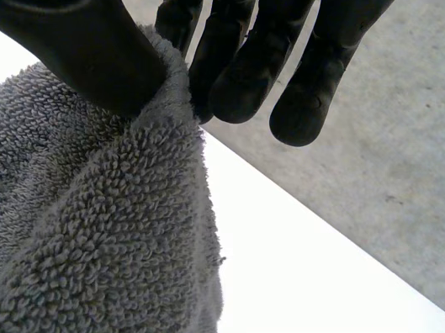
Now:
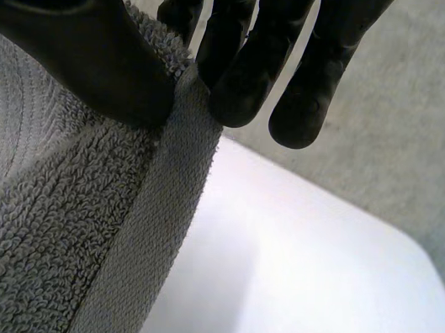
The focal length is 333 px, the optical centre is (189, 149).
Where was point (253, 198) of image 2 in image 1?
[307, 260]
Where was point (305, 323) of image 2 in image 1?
out of view
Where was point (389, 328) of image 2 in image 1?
out of view
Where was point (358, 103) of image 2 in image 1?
[427, 183]
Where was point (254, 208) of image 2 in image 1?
[307, 272]
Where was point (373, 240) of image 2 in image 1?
[427, 328]
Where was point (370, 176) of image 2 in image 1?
[429, 257]
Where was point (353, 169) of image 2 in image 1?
[412, 246]
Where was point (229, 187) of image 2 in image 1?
[284, 246]
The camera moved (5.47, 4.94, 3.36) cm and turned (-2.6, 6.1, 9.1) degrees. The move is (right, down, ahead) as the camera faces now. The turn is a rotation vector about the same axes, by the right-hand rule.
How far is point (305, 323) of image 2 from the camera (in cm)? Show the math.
In image 1: out of view, so can't triangulate
Depth ≈ 29.8 cm
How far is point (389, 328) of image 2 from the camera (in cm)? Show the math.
In image 1: out of view, so can't triangulate
Depth ≈ 33.4 cm
